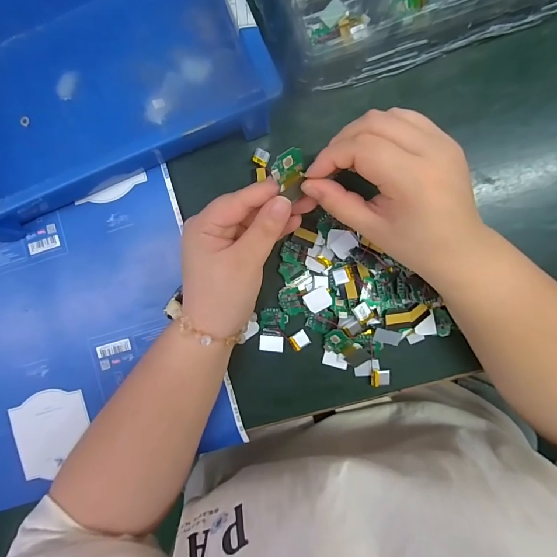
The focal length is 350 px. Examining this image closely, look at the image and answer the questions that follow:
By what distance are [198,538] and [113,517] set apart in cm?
7.1

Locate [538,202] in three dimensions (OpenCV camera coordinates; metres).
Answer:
(0.224, -0.071, 0.325)

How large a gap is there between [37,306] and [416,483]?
0.347 meters

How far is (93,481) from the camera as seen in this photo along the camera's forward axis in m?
0.262

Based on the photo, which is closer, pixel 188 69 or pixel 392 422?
pixel 188 69

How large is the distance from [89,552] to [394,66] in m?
0.433

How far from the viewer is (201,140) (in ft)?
0.985

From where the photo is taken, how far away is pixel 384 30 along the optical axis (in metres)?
0.259

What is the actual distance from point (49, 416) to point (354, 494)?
28.1 centimetres

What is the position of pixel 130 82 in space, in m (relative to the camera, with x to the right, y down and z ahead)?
(-0.143, -0.189, 0.296)

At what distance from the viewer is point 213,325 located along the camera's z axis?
0.252 meters

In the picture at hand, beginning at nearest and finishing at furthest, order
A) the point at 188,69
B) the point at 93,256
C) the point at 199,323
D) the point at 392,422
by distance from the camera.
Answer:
the point at 199,323 → the point at 188,69 → the point at 93,256 → the point at 392,422

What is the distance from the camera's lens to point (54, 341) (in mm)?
328

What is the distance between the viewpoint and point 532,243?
32.8cm

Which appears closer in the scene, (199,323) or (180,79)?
(199,323)

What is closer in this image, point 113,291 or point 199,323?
point 199,323

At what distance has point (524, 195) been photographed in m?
0.323

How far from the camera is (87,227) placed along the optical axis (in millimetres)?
310

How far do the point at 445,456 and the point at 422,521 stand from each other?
0.061m

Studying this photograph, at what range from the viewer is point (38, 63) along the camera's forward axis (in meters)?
0.292

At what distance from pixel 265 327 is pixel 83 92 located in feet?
0.927

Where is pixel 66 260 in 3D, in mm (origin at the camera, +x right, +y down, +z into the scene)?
(-208, -20, 316)

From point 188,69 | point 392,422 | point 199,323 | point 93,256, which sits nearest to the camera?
point 199,323
